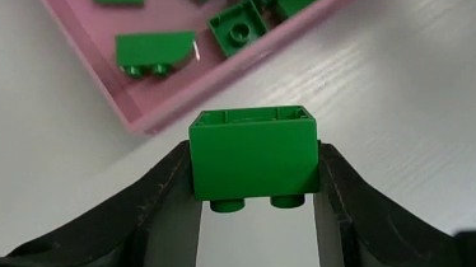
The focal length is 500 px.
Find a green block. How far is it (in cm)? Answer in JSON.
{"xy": [257, 153], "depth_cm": 12.5}
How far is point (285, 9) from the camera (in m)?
0.31
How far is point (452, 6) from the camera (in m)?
0.35
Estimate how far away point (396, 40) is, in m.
0.35
